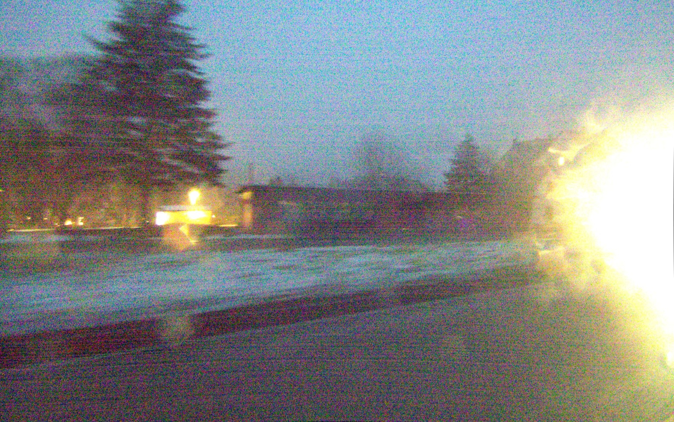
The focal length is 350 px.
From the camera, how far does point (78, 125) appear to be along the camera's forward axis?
2621 centimetres

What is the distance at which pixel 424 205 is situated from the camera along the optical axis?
39930mm

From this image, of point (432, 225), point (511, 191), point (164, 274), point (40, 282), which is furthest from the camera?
point (511, 191)

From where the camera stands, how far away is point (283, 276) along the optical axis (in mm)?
8319

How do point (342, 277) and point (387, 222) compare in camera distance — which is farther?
point (387, 222)

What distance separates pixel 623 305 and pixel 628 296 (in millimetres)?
878

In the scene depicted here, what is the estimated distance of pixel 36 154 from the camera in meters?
27.7

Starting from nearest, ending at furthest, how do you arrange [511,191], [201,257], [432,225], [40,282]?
[40,282] → [201,257] → [432,225] → [511,191]

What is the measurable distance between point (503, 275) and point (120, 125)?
78.6 feet

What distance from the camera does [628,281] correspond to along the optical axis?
8.15 metres

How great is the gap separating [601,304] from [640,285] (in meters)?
2.68

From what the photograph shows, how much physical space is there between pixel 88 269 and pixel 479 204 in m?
47.7

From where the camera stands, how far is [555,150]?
55.5 metres

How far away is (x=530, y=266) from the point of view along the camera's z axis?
9.03 m

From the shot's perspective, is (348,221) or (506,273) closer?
(506,273)

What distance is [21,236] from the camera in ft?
69.5

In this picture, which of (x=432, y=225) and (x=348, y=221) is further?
(x=348, y=221)

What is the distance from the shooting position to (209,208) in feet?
177

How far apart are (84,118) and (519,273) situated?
28.0 m

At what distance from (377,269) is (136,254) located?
9.30m

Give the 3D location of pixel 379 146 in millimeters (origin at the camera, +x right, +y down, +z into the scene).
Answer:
(5213, -8428, 44944)

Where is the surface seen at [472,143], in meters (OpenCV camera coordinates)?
(26.37, -13.34, 68.71)

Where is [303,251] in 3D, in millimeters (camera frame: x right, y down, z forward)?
(-1478, 1514, 14177)
